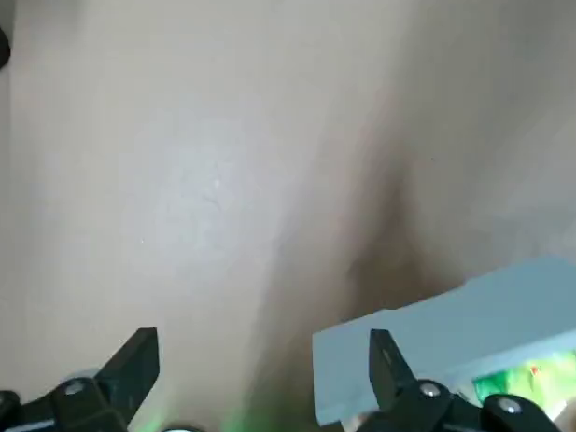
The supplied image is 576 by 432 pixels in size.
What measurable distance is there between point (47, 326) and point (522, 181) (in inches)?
34.47

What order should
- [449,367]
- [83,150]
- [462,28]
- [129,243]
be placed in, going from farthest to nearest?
[129,243], [83,150], [462,28], [449,367]

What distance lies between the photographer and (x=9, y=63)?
55.8 cm

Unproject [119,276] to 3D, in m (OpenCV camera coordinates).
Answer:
(-0.301, 0.109, 0.643)

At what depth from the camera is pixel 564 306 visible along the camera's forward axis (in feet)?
1.151

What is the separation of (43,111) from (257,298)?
0.466 m

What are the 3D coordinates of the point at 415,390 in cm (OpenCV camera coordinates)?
(3.5, 4.7, 9.7)

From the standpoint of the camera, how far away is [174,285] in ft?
2.111

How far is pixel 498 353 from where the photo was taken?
1.082 feet

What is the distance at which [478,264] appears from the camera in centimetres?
61.1

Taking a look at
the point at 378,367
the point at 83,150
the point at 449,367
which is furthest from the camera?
the point at 83,150

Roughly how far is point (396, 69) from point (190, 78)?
1.015 feet

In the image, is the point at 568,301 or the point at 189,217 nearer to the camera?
the point at 568,301

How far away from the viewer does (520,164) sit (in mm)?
565

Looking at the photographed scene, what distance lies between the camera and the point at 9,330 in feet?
2.238

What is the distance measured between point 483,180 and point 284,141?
321 millimetres

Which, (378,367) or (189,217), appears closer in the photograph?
(378,367)

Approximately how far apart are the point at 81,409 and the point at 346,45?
552 millimetres

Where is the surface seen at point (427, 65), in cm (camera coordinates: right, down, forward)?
(20.5, -22.2, 53.4)

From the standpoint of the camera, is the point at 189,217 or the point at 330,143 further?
the point at 189,217

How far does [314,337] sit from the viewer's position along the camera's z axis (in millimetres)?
480

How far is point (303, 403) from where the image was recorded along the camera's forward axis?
69.8 centimetres

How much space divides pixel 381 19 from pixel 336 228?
0.320 m
